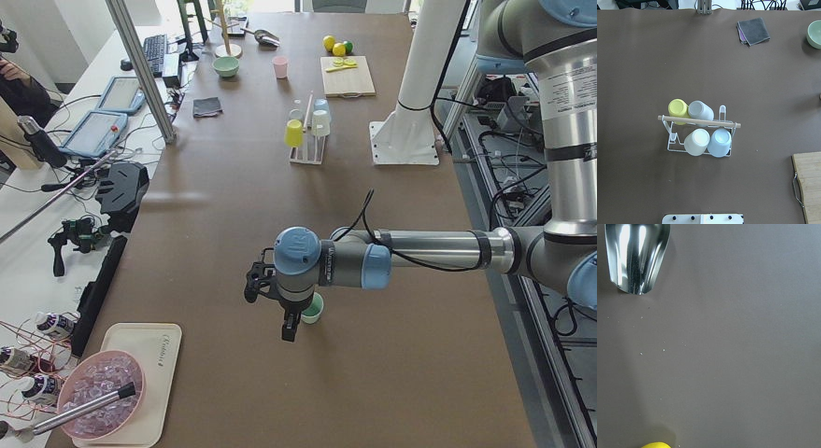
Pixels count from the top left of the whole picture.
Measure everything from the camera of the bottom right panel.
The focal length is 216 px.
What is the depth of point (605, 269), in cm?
35.7
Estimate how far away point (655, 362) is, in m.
0.374
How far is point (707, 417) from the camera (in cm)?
38.8
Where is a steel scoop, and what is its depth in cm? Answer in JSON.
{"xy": [636, 256], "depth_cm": 33.7}
